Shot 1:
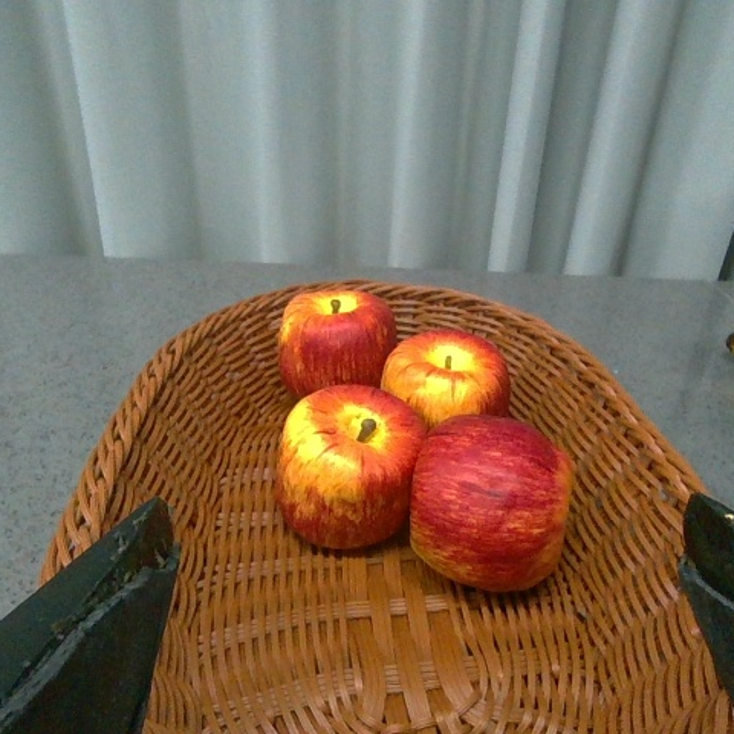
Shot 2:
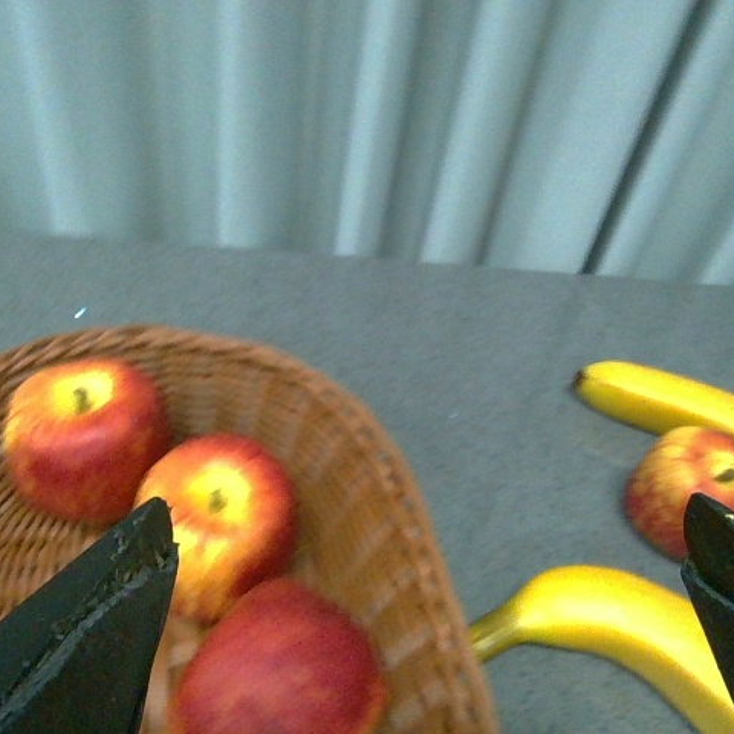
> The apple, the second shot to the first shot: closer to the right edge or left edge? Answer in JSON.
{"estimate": "right edge"}
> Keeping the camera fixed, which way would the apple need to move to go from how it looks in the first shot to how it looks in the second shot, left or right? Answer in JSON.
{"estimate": "left"}
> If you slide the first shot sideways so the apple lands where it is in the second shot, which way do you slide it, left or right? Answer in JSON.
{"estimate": "left"}
